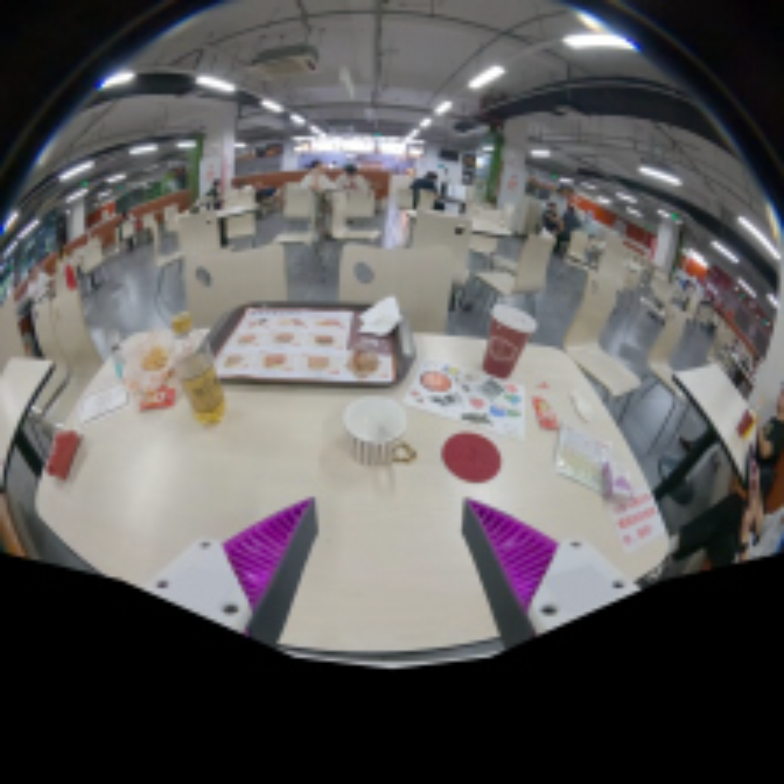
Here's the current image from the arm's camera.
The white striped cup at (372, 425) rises 0.054m from the table.
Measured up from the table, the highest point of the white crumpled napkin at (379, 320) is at 0.045m.
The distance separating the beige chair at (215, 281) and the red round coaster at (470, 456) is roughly 0.872m.
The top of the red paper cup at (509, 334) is 0.127m above the table.
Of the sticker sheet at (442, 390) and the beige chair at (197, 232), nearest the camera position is the sticker sheet.
